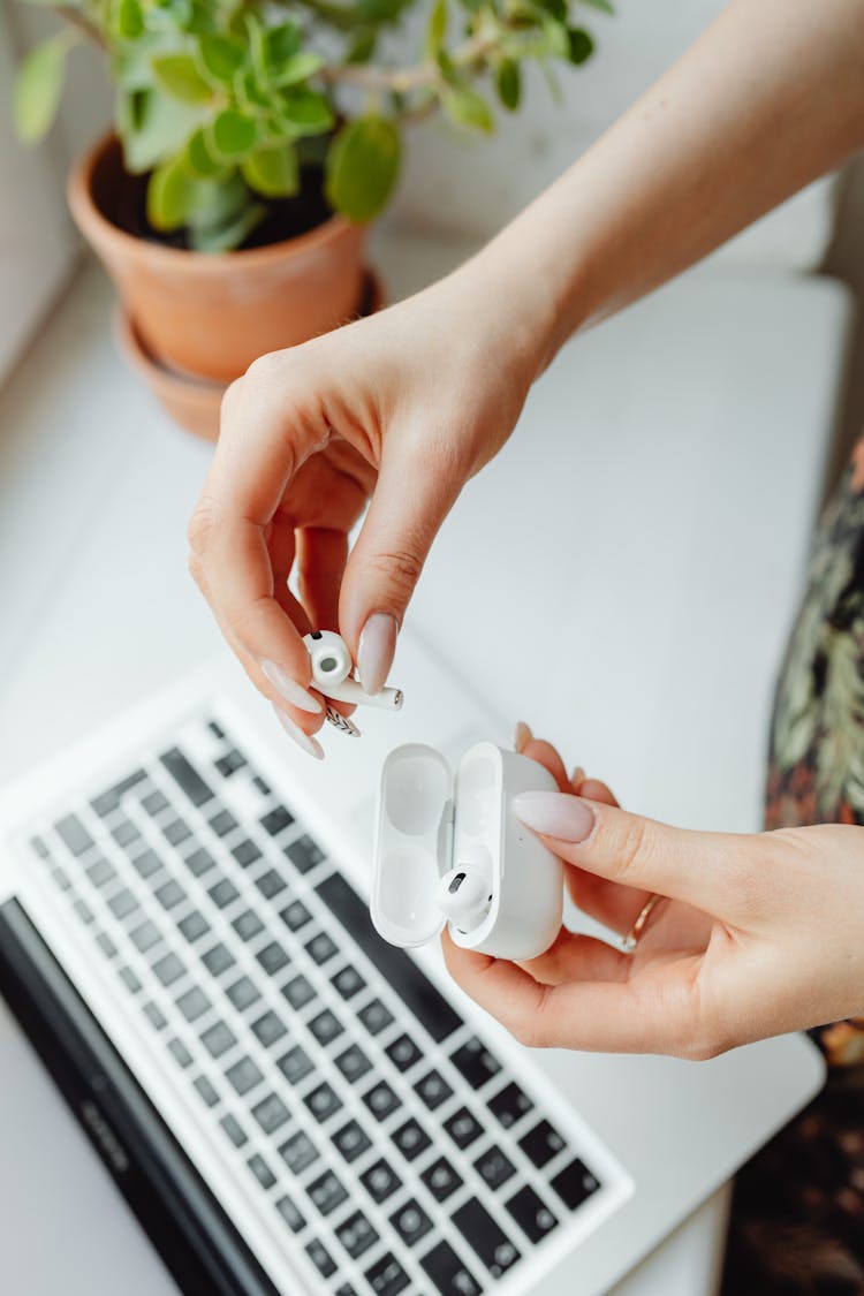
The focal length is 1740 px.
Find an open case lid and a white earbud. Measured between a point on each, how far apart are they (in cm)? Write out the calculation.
Open case lid: at (412, 843), depth ≈ 53.1 cm
White earbud: at (341, 673), depth ≈ 51.7 cm
Difference across the image ≈ 5.6 cm
Depth difference = 53.1 − 51.7 = 1.4 cm
Total distance = √(difference across the image² + depth difference²) = √(5.6² + 1.4²) = 5.8 cm
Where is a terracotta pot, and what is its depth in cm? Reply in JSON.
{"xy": [217, 286], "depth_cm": 70.5}
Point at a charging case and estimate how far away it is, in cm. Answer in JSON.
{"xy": [461, 839], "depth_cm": 52.9}
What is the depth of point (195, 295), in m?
0.711
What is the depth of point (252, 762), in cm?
64.3
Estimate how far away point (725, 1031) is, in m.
0.520
